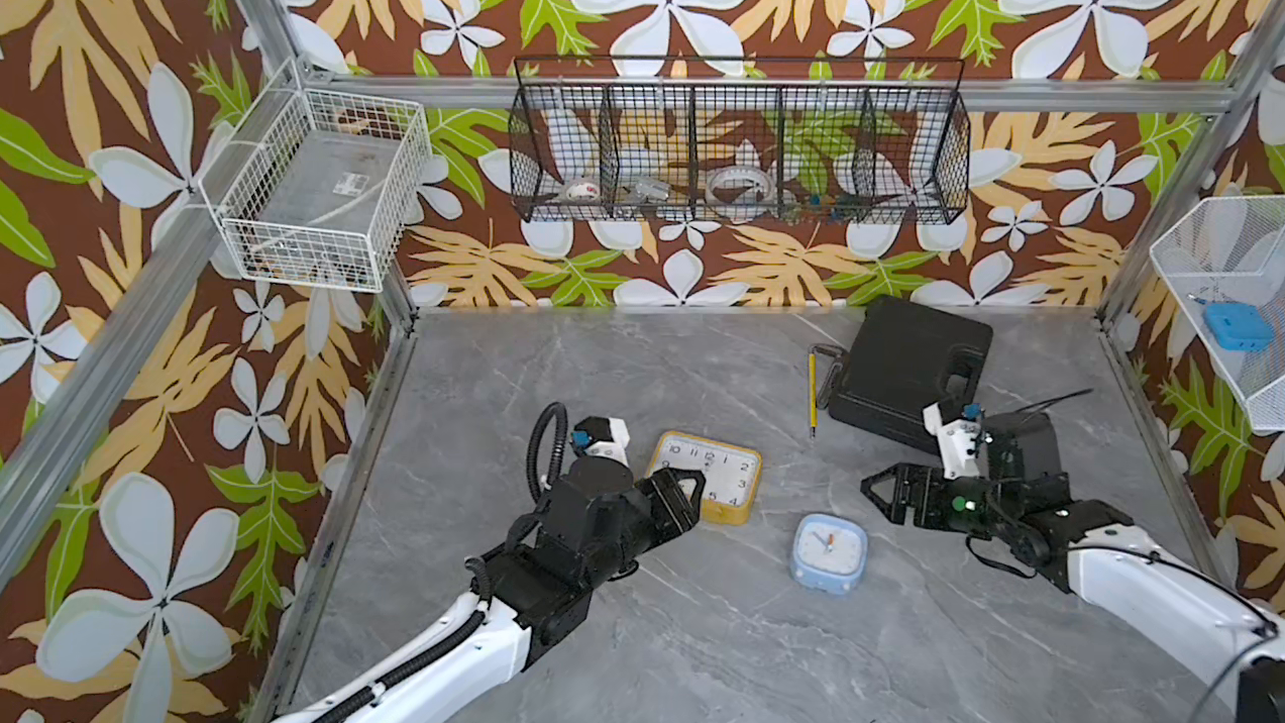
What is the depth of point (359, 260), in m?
0.793
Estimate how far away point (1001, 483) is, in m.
0.699
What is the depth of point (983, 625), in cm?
90.2
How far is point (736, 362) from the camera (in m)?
1.176
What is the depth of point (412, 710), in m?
0.483
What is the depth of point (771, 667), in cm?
86.9
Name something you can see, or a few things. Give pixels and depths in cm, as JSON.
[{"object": "yellow pencil", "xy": [814, 369], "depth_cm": 115.0}, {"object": "black wire basket", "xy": [828, 141], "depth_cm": 98.2}, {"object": "blue object in basket", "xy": [1244, 328], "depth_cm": 84.5}]
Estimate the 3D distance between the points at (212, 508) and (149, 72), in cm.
44.5
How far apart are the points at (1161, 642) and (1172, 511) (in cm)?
55.6
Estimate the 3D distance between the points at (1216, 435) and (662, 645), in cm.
79.5
